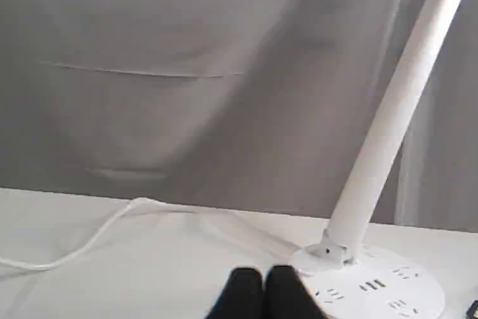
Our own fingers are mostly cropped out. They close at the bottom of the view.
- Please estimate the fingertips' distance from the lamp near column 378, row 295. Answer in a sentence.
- The lamp near column 378, row 295 sits 39.3cm from the gripper's fingertips.
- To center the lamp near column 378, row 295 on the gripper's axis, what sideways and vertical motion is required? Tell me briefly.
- Go 10.6cm right and 20.1cm down.
